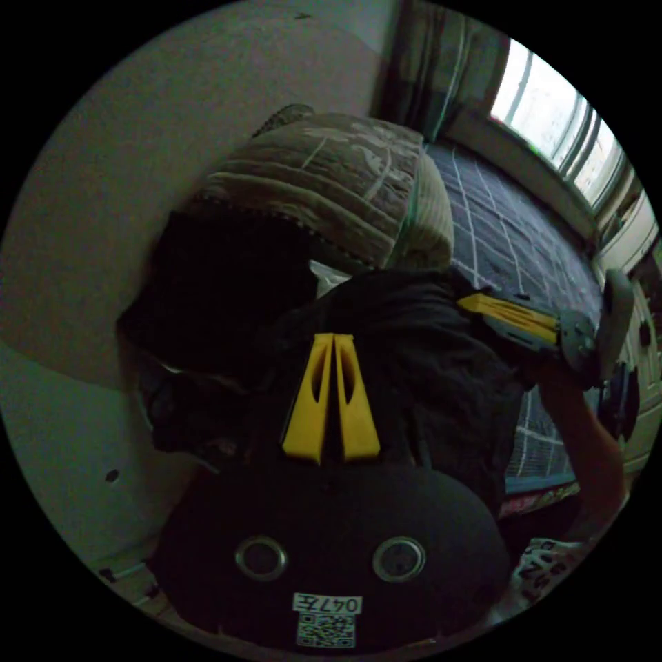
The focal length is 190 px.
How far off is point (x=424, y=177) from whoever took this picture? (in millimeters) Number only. 311
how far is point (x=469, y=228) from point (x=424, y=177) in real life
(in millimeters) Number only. 276
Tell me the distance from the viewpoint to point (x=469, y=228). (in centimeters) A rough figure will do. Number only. 47
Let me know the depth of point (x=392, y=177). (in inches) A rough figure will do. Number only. 10
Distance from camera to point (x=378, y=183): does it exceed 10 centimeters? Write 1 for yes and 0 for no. 1
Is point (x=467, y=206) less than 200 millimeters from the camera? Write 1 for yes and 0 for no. 0
